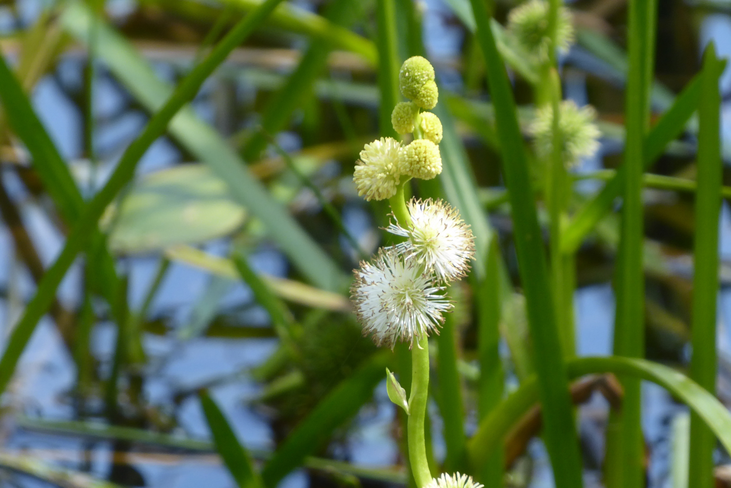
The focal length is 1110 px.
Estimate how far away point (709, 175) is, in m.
0.282
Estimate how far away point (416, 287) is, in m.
0.208
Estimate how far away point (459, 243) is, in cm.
21.1
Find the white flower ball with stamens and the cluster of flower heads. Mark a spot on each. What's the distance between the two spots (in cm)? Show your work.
White flower ball with stamens: at (397, 299), depth ≈ 20.8 cm
Cluster of flower heads: at (425, 232), depth ≈ 20.7 cm
Difference across the image ≈ 1.4 cm
Depth difference = 20.8 − 20.7 = 0.1 cm
Total distance = √(difference across the image² + depth difference²) = √(1.4² + 0.1²) = 1.4 cm
